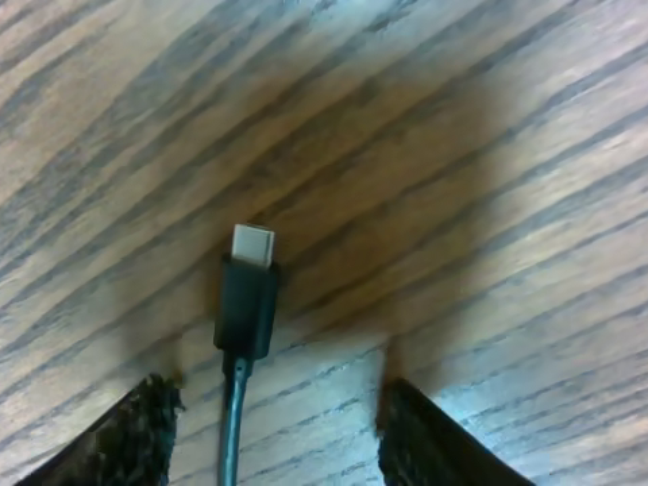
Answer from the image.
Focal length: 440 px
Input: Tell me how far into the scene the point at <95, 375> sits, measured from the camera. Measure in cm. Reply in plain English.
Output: The point at <95, 375> lies at roughly 9.8 cm from the camera.
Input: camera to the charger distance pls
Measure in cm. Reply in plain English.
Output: The camera is separated from the charger by 8.7 cm.
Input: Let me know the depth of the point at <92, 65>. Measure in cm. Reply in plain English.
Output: Along the camera's viewing axis, the point at <92, 65> is 7.7 cm out.
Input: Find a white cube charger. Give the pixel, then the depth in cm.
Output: I can't answer that: there isn't a white cube charger in the photo.
